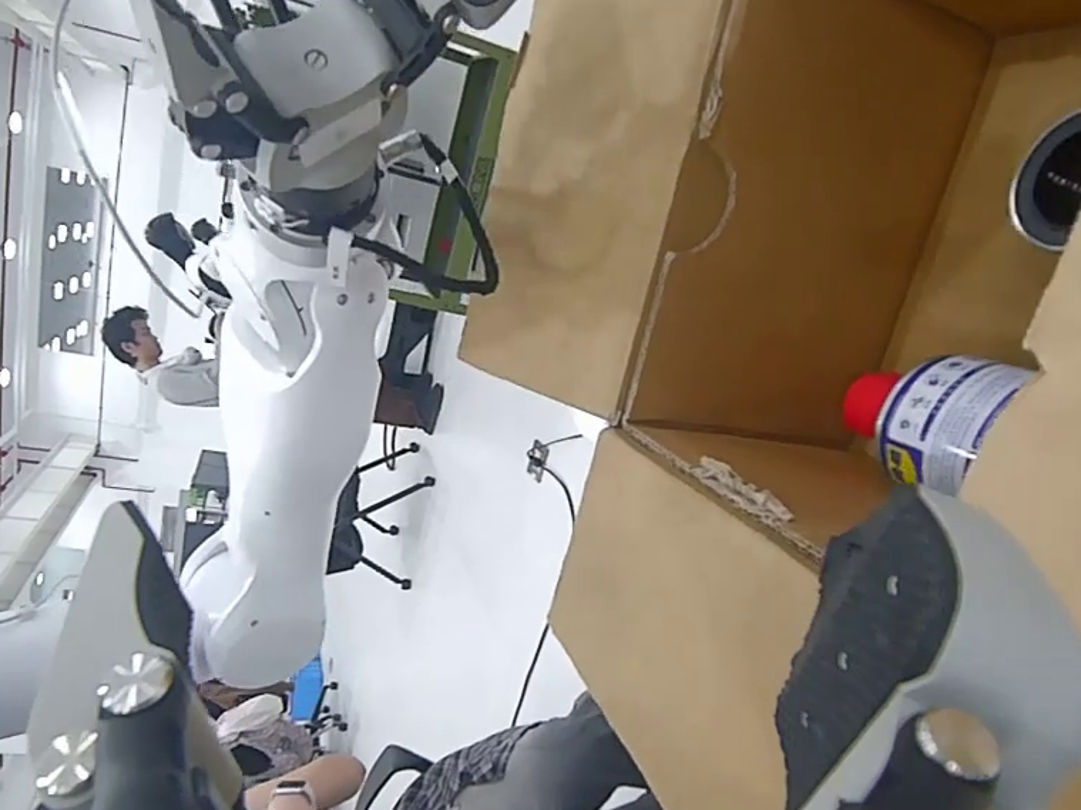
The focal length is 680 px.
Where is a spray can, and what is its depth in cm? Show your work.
Pixel: (933, 407)
Edge pixels: (884, 467), (959, 356)
Size in pixels = sqrt((959 - 884)^2 + (467 - 356)^2) = 134 px
True size ≈ 5.6 cm
Distance = focal length * true size / size in pixels = 680 * 5.6 / 134 = 28.4 cm
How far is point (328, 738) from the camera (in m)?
4.573
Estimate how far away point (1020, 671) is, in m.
0.068
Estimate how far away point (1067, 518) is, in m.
0.145
